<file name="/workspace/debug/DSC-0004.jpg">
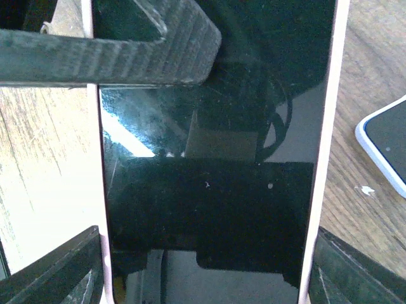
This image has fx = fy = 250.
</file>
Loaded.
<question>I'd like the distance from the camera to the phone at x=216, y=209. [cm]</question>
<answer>roughly 8.5 cm</answer>
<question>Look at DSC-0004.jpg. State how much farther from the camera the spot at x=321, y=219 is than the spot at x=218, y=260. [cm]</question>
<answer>roughly 11.1 cm</answer>
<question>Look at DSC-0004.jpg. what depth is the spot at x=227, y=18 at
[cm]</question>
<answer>roughly 7.5 cm</answer>
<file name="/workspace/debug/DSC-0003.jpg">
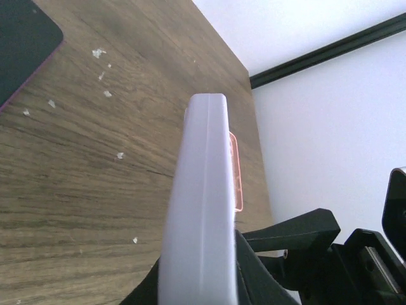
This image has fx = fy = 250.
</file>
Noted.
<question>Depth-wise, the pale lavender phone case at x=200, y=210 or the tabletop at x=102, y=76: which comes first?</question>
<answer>the pale lavender phone case</answer>
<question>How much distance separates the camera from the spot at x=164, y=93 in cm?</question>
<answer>roughly 34.8 cm</answer>
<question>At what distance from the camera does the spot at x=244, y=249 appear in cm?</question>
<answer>roughly 7.3 cm</answer>
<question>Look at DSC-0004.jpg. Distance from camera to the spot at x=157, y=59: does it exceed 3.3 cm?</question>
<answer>yes</answer>
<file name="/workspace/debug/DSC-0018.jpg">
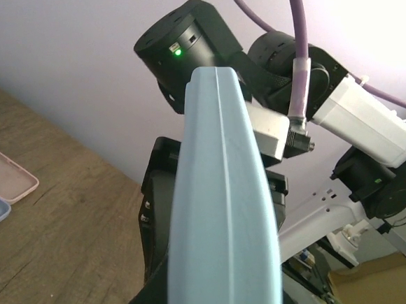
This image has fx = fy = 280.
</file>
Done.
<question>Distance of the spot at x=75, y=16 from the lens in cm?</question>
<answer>roughly 62.2 cm</answer>
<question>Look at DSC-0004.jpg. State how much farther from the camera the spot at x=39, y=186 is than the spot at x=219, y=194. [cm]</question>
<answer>roughly 16.6 cm</answer>
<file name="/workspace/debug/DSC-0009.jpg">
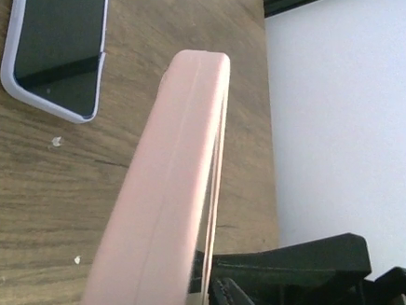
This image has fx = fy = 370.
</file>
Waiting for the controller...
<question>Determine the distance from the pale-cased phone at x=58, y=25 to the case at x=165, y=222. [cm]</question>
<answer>roughly 23.8 cm</answer>
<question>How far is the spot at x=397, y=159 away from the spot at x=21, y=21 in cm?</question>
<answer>roughly 58.5 cm</answer>
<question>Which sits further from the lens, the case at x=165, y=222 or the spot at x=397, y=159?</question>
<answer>the spot at x=397, y=159</answer>
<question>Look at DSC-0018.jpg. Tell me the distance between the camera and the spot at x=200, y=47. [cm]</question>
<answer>roughly 20.9 cm</answer>
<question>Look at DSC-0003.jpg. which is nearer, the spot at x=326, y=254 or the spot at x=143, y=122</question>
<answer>the spot at x=326, y=254</answer>
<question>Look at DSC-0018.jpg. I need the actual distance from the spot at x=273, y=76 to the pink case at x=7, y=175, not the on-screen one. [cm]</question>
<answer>roughly 45.6 cm</answer>
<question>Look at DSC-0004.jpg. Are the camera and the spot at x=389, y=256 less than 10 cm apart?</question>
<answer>no</answer>
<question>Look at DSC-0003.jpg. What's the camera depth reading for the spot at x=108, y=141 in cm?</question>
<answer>roughly 24.6 cm</answer>
